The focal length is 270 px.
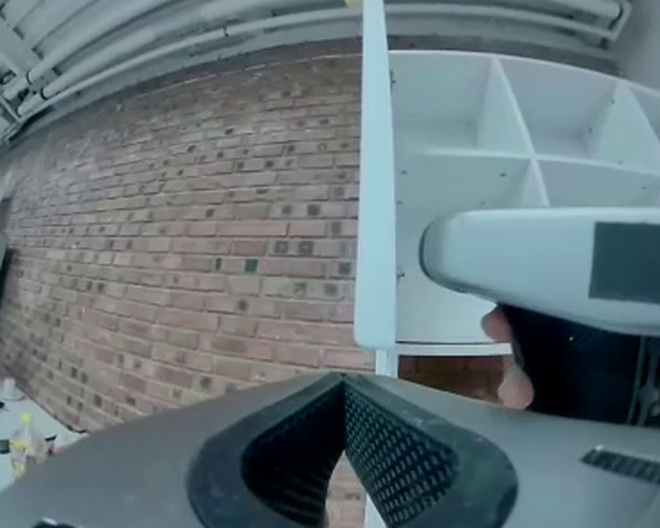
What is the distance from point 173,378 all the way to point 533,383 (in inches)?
34.61

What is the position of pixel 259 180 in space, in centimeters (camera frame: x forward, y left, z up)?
(85.1, 23.2, 27.4)

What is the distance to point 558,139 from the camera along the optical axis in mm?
640

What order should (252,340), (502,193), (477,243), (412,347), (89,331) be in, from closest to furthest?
(477,243), (412,347), (502,193), (252,340), (89,331)

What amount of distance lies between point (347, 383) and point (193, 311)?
0.786 metres

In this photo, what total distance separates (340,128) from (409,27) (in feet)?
2.293

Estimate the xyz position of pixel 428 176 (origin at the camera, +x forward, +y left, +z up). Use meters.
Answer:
(0.503, -0.197, 0.172)

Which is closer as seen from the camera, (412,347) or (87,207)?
(412,347)

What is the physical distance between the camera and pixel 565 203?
1.698 feet

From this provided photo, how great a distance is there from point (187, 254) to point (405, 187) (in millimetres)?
688

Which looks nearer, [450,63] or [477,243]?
[477,243]

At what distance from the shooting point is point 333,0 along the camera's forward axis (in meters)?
0.847

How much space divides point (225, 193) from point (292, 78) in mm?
585

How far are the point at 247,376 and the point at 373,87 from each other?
0.725 m

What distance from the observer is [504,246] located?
66mm

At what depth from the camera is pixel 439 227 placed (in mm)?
82

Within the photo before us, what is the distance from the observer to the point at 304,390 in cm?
9.8

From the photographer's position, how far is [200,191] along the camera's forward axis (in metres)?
0.881

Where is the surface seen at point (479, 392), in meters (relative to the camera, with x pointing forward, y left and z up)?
(0.577, -0.356, -0.315)

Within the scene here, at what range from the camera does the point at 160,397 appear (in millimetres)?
706

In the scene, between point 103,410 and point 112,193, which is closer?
point 103,410

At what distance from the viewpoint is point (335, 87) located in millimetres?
924

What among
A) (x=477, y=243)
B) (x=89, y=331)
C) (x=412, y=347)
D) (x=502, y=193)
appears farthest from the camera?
(x=89, y=331)
